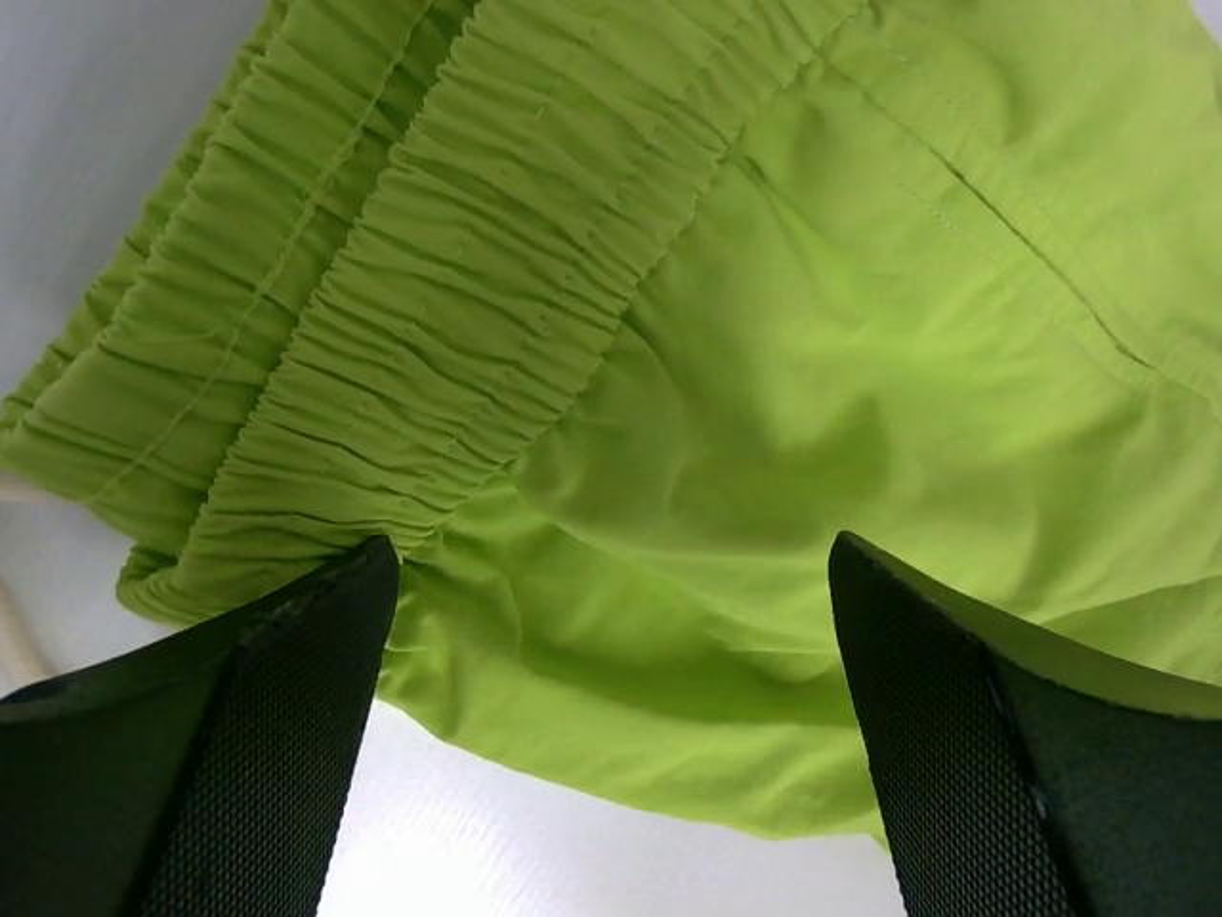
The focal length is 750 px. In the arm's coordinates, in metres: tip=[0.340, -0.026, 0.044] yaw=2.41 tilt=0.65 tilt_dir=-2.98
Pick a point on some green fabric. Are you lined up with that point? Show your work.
Green fabric: at (592, 434)
Where the gripper would land if lowered vertically: (576, 532)
Error right in the picture ≈ 0.007 m
Error up in the picture ≈ 0.019 m
Picture right, in the arm's axes = (cos(yaw), sin(yaw)) = (cos(2.41), sin(2.41)) = (-0.744, 0.668)
Picture up, in the arm's axes = (-sin(yaw), cos(yaw)) = (-0.668, -0.744)
Move = error right · picture right + error up · picture up = 0.007 · (-0.744, 0.668) + 0.019 · (-0.668, -0.744) = (-0.018, -0.009) m
Target = tip + move = (0.340, -0.026) + (-0.018, -0.009) = (0.322, -0.035) m
Length of the move = √((-0.018)² + (-0.009)²) = 0.02012 m
Lined up (within 0.02 m)? 0.02012 ≥ 0.02, so no
